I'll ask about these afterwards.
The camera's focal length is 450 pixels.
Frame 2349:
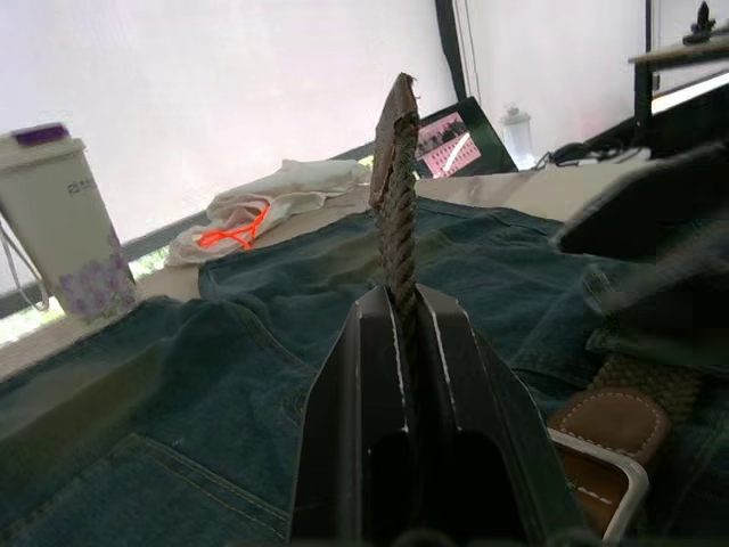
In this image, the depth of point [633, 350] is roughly seventeen centimetres.
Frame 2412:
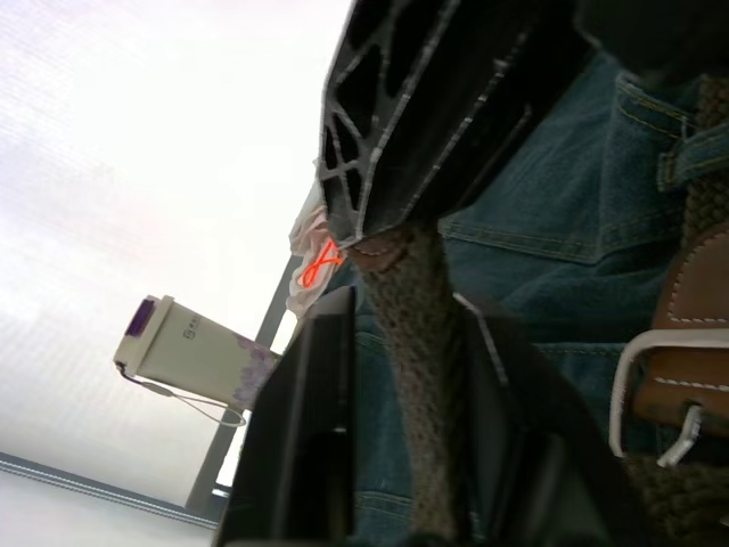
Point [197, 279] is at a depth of seventy-six centimetres.
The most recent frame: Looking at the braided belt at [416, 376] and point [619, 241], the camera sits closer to the braided belt at [416, 376].
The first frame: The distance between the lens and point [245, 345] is twenty-nine centimetres.
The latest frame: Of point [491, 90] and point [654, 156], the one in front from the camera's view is point [491, 90].
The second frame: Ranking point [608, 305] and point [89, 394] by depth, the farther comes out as point [89, 394].
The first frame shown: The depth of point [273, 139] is ninety centimetres.
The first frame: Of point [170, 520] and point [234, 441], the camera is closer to point [170, 520].
